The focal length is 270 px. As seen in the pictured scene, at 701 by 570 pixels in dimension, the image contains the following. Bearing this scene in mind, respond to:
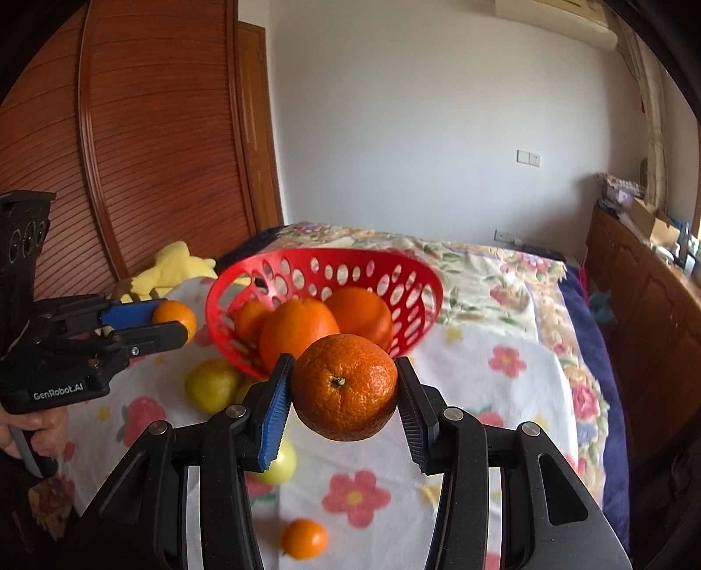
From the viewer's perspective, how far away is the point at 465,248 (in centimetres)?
110.2

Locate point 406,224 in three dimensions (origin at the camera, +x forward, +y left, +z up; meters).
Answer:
(2.001, -0.484, 0.507)

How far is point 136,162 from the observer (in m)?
0.628

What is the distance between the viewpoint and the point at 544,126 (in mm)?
1145

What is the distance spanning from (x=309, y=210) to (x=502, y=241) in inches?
63.60

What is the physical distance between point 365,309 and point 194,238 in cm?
94.7

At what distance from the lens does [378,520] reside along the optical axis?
0.161 meters

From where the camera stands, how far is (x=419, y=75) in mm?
1324

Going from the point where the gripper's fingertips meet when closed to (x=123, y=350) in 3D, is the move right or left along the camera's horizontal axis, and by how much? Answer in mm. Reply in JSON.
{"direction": "left", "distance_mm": 124}

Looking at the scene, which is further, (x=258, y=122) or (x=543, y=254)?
(x=258, y=122)

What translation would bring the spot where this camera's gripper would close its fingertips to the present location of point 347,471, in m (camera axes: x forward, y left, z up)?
(0.074, -0.002, -0.126)

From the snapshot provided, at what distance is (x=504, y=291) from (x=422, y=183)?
119.3cm

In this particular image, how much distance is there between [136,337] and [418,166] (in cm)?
194.0

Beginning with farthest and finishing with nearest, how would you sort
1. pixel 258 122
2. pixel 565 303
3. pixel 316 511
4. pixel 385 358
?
pixel 258 122 → pixel 565 303 → pixel 316 511 → pixel 385 358

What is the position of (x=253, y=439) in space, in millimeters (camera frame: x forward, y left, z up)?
(69, 27, -45)

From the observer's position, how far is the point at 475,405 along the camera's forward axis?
24.6 cm

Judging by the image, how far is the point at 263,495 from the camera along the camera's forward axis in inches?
7.12

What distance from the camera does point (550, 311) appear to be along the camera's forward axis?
738 millimetres

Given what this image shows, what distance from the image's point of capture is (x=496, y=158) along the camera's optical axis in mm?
1439

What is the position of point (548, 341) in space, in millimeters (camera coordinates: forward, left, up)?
(632, -620, -156)

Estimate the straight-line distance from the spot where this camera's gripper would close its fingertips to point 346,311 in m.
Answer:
0.152

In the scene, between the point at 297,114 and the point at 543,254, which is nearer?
the point at 543,254

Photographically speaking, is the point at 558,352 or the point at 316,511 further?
the point at 558,352

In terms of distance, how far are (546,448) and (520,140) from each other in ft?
6.392

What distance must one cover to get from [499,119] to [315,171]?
147.3 cm

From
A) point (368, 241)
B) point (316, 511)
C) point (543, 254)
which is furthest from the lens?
point (543, 254)

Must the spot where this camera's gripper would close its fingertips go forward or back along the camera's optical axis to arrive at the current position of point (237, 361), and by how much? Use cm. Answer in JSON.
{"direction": "forward", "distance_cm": 8.3}
